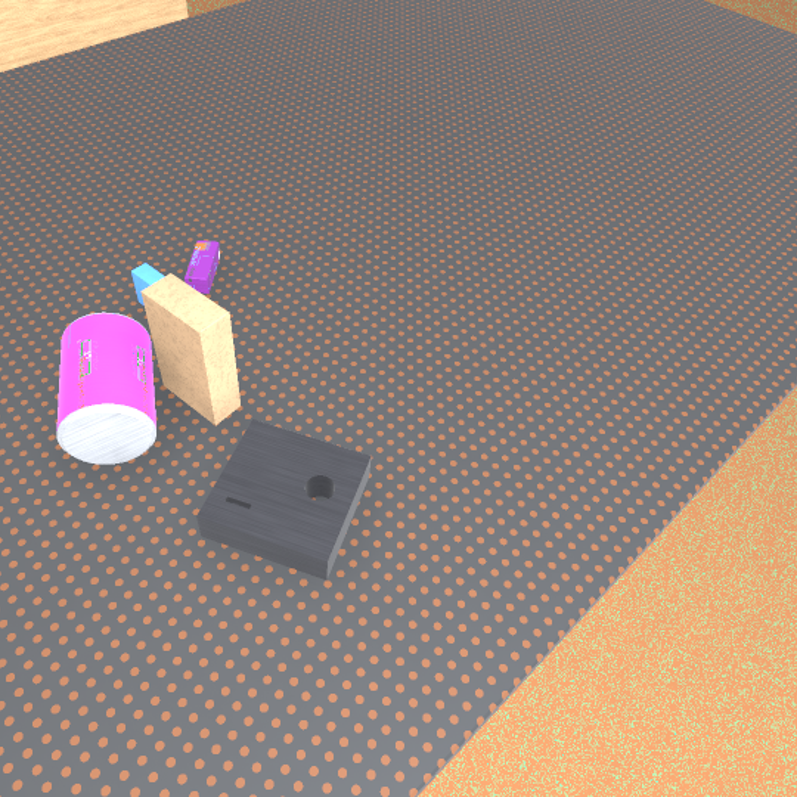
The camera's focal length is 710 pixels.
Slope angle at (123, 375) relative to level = 31 deg
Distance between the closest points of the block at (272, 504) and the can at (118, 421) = 2.5 inches
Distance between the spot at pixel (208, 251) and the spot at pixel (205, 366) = 8.7 inches
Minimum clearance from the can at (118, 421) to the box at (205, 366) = 0.2 inches
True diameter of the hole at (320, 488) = 0.9 inches
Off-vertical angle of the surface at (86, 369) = 77 deg
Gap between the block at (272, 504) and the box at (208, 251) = 7.6 inches
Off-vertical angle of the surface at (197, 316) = 90 deg
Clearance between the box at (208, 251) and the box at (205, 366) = 4.0 inches
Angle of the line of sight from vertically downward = 41 deg
